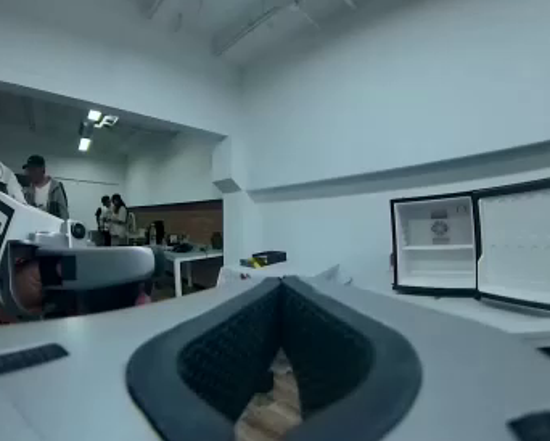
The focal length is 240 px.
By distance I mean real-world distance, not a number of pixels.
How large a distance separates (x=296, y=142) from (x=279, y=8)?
1308 mm

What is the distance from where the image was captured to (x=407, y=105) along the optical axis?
1.520 metres

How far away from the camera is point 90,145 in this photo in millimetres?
4984

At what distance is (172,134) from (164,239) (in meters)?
2.068

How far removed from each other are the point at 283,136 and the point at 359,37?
47.44 inches

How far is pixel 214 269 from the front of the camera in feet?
11.538

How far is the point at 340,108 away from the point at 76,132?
19.278 feet

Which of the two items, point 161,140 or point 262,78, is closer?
point 262,78

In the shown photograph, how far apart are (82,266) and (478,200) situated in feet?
3.963

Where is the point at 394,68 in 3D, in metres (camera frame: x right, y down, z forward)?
(0.957, -1.146, 1.538)

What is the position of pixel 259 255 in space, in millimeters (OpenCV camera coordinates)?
(-142, 325, 2325)

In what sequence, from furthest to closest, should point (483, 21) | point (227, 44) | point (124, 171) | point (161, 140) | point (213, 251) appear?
point (124, 171) > point (161, 140) > point (213, 251) > point (227, 44) > point (483, 21)

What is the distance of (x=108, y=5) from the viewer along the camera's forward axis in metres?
1.569

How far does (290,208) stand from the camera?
253.0cm

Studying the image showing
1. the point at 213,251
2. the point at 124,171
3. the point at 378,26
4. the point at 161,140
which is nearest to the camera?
the point at 378,26

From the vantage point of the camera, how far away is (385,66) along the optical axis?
1588 millimetres

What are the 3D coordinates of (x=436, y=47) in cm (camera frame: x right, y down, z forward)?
(121.3, -120.1, 128.8)

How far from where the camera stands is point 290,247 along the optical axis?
8.333ft

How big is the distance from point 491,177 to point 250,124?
8.030 feet

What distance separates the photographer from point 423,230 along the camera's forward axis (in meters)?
1.272

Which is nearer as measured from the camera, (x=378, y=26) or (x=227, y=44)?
(x=378, y=26)

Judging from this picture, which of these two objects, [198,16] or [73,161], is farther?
[73,161]

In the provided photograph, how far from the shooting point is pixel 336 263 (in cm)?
215.4
